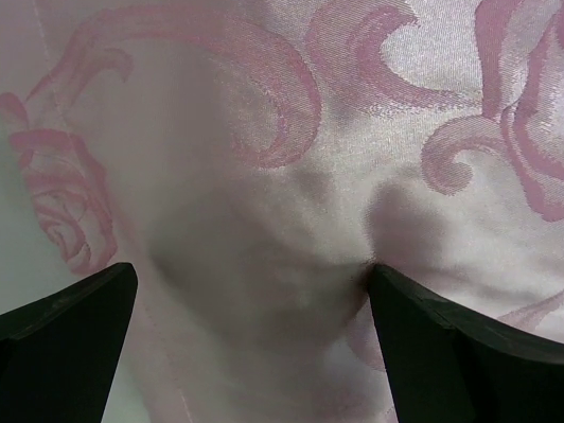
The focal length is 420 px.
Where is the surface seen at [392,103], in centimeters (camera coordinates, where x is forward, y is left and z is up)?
(13.8, -3.6, 3.5)

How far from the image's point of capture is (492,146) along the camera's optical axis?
140mm

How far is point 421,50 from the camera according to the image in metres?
0.14

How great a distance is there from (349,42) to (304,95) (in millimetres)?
22

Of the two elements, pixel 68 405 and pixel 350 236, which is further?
pixel 350 236

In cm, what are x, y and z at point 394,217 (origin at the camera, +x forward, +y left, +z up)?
(14.3, -3.8, -0.2)

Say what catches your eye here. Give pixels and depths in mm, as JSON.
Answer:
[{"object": "pink swirl cloth", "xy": [275, 179], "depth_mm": 140}]

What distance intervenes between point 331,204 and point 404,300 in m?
0.04

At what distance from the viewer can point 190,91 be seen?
141mm

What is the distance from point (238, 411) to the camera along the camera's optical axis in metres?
0.17

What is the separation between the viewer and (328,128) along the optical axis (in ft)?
0.46

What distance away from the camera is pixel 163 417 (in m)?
0.18

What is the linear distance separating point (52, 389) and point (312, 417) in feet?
0.34

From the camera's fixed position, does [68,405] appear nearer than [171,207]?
Yes

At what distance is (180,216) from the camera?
0.484ft

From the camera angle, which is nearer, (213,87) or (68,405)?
(68,405)

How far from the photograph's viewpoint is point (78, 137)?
0.16 meters
